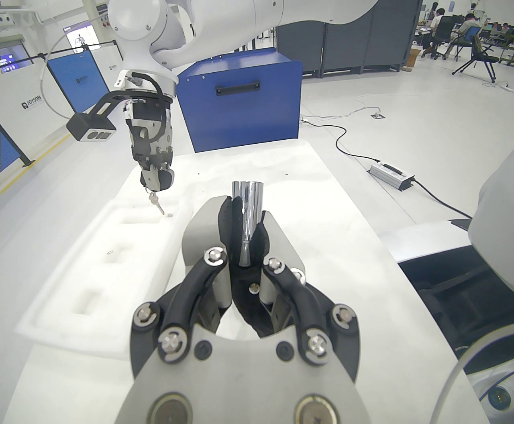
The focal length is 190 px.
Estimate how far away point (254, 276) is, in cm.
11.5
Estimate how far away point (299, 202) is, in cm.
42.9
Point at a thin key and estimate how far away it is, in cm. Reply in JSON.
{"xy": [154, 199], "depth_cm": 35.3}
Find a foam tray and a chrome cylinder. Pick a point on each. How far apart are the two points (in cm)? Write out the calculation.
Foam tray: at (118, 265), depth ≈ 32.2 cm
Chrome cylinder: at (247, 193), depth ≈ 11.3 cm
Difference in the image plane ≈ 24.0 cm
Depth difference = 32.2 - 11.3 = 20.9 cm
Straight-line distance = sqrt(difference in the image plane^2 + depth difference^2) = sqrt(24.0^2 + 20.9^2) = 31.8 cm
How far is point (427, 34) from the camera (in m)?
4.175
